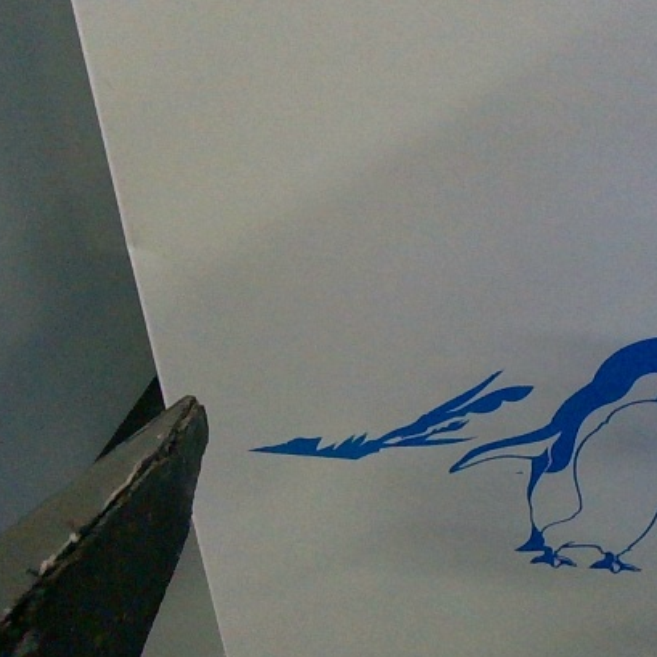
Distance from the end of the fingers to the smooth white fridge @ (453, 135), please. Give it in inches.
4.4
